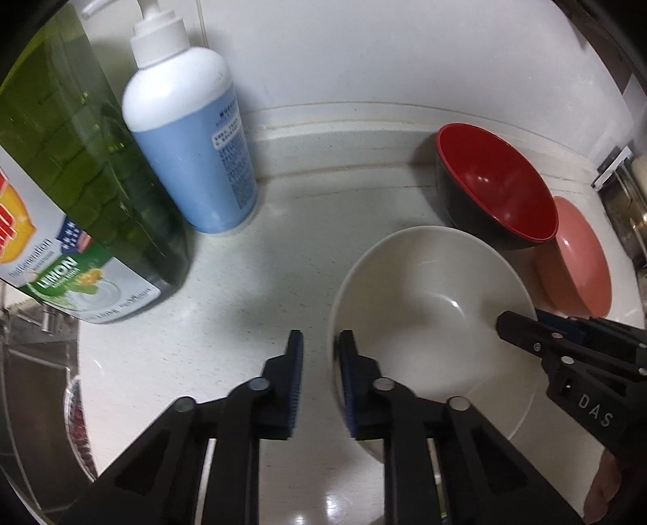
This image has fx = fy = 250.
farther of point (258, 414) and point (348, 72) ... Point (348, 72).
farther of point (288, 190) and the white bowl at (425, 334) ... Point (288, 190).
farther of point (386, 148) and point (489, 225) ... Point (386, 148).
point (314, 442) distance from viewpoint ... 0.125 m.
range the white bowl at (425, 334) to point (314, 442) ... 0.097 m.
